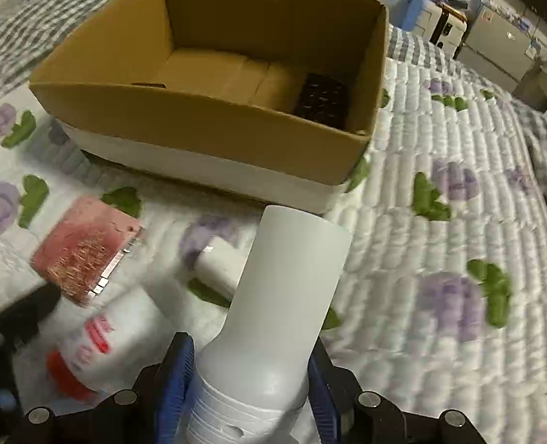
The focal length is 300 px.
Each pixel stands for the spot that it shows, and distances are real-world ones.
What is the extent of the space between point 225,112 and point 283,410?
0.421 ft

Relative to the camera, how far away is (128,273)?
0.595 feet

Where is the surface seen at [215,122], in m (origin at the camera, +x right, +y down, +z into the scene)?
(-0.029, -0.052, 0.147)

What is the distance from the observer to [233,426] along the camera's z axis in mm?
75

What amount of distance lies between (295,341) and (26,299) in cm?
11.5

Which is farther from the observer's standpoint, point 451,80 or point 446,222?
point 451,80

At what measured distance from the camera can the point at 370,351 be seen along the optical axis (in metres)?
0.14

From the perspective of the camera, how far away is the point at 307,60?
0.28 meters

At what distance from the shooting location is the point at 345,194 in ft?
0.81

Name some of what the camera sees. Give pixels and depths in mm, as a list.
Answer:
- white plug-in night light (277, 307): 86 mm
- open cardboard box (198, 132): 157 mm

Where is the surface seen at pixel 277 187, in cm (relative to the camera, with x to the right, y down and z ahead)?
(0.2, -2.2, 19.2)

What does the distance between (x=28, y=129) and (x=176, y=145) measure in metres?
0.20

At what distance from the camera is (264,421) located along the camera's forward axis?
2.97 inches

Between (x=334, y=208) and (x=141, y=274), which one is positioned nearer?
(x=141, y=274)

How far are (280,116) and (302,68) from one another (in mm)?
201

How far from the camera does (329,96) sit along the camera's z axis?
0.27 meters

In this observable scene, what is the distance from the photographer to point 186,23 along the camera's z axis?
26.7 centimetres

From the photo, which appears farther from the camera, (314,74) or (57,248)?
(314,74)
